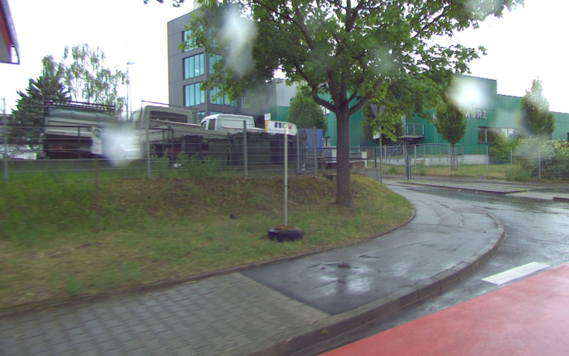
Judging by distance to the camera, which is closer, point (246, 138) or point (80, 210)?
point (80, 210)

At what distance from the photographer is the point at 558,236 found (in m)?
7.55

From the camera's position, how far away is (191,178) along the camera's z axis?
31.3 ft

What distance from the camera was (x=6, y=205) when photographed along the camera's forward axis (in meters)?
6.79

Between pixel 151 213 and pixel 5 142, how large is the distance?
2854mm

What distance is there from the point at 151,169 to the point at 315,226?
4068 millimetres

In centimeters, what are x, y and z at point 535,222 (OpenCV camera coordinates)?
(610, 104, 916)

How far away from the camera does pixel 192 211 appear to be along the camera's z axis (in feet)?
27.4

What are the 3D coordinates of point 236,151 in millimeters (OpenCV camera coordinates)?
(-1448, -794, 12205)

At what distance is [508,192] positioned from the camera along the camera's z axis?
16.6 metres

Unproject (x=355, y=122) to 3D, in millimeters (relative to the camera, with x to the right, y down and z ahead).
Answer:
(7725, -5796, 42022)

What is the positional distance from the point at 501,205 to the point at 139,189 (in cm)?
1085

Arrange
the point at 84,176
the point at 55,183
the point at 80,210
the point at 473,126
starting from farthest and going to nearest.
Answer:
1. the point at 473,126
2. the point at 84,176
3. the point at 55,183
4. the point at 80,210

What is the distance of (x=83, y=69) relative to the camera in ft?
144

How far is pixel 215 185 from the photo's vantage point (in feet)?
31.3

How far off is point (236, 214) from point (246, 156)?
230cm

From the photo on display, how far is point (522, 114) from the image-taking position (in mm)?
27916

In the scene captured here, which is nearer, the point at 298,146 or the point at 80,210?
the point at 80,210

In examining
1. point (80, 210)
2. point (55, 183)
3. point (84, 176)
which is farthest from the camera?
point (84, 176)

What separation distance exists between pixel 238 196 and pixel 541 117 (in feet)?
86.8

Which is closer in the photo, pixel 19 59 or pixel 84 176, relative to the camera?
pixel 84 176

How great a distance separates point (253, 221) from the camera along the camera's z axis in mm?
8254

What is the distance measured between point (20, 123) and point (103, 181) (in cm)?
276
